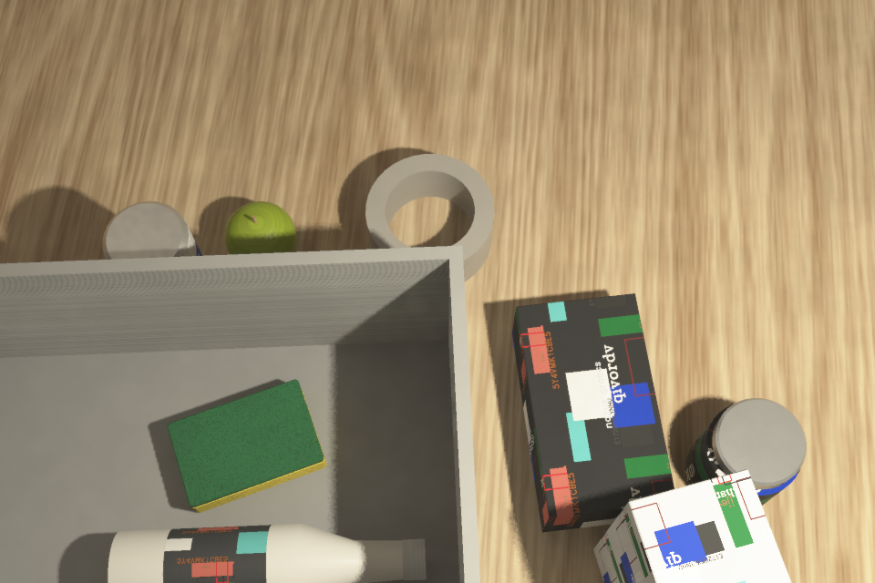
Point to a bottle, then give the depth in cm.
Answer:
(261,557), 79.8 cm

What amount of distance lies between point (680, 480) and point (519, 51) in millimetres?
430

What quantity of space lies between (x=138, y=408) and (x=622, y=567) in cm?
41.4

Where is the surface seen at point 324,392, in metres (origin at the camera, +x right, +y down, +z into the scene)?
(-0.094, 0.084, 0.909)

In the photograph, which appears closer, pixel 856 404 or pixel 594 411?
pixel 594 411

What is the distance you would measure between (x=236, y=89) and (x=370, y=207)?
8.08 inches

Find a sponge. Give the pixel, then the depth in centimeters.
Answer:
[246,445], 86.4 centimeters

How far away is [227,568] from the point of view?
0.796 m

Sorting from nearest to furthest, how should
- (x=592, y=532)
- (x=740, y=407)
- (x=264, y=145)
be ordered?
(x=740, y=407) → (x=592, y=532) → (x=264, y=145)

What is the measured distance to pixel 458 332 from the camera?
75.1 cm

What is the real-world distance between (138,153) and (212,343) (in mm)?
211

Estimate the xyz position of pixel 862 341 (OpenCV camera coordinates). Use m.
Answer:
(0.360, 0.042, 0.926)

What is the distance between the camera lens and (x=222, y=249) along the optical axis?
37.95 inches

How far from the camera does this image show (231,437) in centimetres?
86.6

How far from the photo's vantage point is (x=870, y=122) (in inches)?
39.70

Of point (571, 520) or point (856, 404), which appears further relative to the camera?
point (856, 404)

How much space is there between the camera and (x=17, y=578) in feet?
2.798

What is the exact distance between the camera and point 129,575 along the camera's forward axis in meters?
0.795

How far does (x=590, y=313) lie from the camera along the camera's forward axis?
34.27 inches
